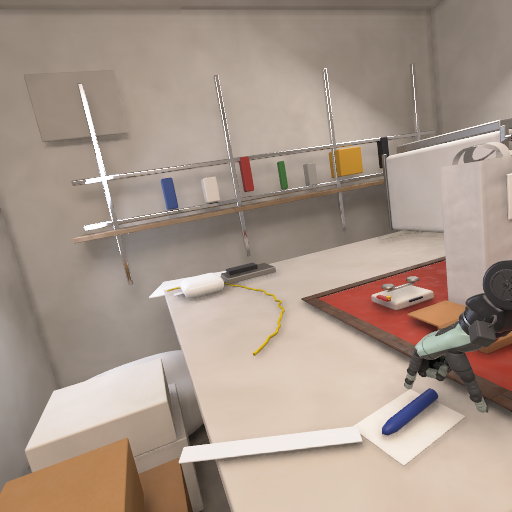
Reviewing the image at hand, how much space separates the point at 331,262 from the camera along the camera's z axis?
1.981 metres

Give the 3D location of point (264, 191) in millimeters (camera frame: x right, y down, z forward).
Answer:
(73, -557, 2855)

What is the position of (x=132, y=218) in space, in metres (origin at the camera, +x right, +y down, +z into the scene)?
(-0.859, -0.261, 2.299)

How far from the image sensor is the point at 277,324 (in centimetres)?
121.6

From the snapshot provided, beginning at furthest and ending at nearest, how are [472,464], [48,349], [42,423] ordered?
[48,349]
[42,423]
[472,464]

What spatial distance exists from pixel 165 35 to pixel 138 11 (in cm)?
22.5

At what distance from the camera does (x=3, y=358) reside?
5.944ft

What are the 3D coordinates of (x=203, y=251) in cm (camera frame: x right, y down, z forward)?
(-43.6, -3.7, 274.2)

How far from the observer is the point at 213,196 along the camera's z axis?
2434mm

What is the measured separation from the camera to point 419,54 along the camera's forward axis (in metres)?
3.209

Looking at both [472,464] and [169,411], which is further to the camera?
[169,411]

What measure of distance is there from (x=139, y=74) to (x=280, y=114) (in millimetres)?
1141

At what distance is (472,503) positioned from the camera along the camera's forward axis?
47.3cm

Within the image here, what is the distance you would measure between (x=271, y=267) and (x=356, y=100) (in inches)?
79.76

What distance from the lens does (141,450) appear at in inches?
48.86

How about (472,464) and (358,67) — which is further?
(358,67)

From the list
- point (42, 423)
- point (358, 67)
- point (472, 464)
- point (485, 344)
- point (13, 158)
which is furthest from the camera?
point (358, 67)

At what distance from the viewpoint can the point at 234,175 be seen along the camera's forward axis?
8.203ft

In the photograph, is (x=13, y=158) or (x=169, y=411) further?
(x=13, y=158)

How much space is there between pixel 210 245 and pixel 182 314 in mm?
1291

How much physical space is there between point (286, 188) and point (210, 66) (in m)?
1.117

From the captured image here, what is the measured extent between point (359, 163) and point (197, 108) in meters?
1.393

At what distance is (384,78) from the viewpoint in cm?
311.2
